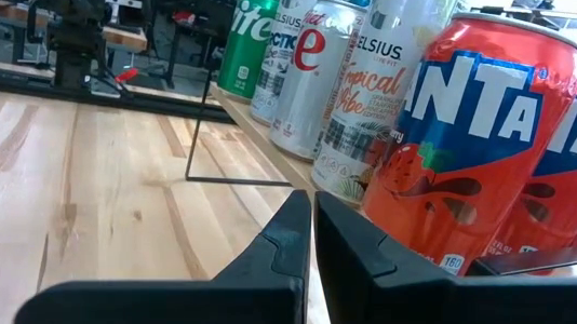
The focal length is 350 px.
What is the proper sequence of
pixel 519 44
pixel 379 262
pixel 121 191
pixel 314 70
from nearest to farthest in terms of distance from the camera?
pixel 379 262 → pixel 519 44 → pixel 314 70 → pixel 121 191

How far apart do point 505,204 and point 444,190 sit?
0.084 feet

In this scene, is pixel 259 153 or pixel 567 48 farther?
pixel 259 153

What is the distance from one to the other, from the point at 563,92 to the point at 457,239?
0.071m

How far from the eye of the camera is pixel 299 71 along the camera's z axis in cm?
26.0

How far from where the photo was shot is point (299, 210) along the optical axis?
0.090 m

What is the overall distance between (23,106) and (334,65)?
21.56 inches

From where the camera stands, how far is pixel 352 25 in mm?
239

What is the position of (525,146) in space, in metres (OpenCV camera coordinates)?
(0.093, -0.006, 0.138)

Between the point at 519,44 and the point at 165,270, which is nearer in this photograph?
the point at 519,44

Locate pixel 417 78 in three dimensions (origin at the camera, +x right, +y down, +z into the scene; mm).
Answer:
(61, -40, 165)

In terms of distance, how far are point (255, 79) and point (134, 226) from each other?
20.5 centimetres

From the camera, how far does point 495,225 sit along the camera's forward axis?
0.153 m

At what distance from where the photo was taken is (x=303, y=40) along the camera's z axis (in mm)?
257

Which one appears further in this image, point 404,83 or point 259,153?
point 259,153

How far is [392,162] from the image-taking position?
0.558ft

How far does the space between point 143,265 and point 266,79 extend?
209 millimetres

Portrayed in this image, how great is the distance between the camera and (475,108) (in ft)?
0.458

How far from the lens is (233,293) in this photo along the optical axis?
35mm

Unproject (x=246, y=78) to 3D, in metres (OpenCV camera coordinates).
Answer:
(-0.046, -0.093, 0.388)

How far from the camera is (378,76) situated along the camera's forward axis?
0.200 metres

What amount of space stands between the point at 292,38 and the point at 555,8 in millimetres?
4507

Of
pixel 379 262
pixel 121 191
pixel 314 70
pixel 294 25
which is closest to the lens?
pixel 379 262
